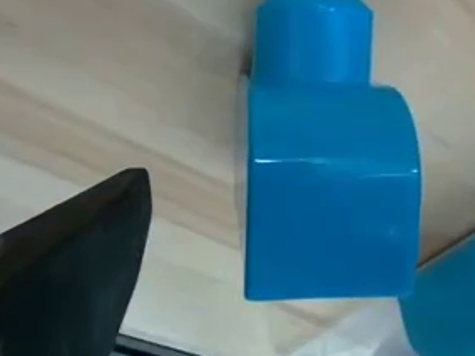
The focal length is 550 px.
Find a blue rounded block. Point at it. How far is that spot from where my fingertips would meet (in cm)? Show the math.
Where the fingertips would meet: pixel (350, 195), depth ~ 10.9 cm
Blue rounded block: pixel (335, 183), depth ~ 10.1 cm
Ahead = object depth - fingertip depth = 10.1 - 10.9 = -0.8 cm
Right of the fingertips ~ -0.4 cm
Down from the fingertips ~ -0.4 cm
Total distance = sqrt(ahead**2 + right**2 + down**2) = sqrt((-0.8)**2 + (-0.4)**2 + (-0.4)**2) = 1.0 cm
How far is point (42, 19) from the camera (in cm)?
13.2
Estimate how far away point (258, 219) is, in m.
0.102
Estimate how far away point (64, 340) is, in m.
0.073
